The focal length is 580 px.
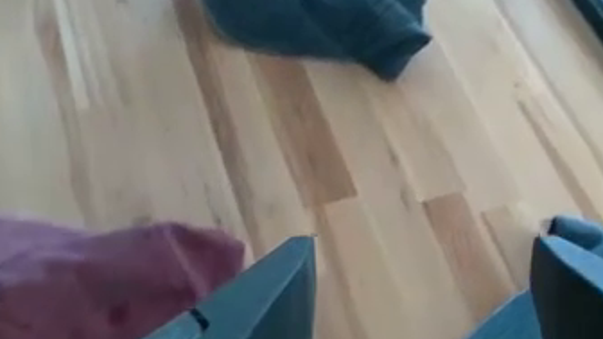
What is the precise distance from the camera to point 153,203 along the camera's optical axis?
40.9cm

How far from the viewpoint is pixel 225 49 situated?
485mm

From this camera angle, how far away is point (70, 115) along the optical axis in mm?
434

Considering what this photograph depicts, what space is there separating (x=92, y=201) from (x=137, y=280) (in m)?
0.09

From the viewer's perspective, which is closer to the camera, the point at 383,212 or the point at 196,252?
the point at 196,252

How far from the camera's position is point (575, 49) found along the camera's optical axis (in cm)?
55.4

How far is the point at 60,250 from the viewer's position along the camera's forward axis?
33.0cm

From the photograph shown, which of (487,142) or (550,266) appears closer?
(550,266)

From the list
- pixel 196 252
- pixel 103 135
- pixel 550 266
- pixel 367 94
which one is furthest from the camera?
pixel 367 94

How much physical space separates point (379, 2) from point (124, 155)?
0.23 meters

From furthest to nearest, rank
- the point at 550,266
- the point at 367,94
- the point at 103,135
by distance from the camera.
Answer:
the point at 367,94, the point at 103,135, the point at 550,266

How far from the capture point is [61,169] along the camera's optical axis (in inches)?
16.23

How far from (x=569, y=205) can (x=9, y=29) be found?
0.46 metres

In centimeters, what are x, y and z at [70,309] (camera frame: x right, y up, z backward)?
(-12.0, -7.4, -32.4)

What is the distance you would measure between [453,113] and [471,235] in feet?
0.38

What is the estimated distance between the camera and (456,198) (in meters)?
0.45

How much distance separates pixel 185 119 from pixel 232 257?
13.4 cm

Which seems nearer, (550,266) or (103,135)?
(550,266)

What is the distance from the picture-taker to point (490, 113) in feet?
1.62

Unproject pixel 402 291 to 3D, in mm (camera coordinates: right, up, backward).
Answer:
(72, -85, -401)

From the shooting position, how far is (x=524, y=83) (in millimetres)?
520

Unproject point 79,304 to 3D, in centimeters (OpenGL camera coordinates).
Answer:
(-11.6, -7.1, -32.6)

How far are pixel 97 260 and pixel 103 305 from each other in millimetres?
25
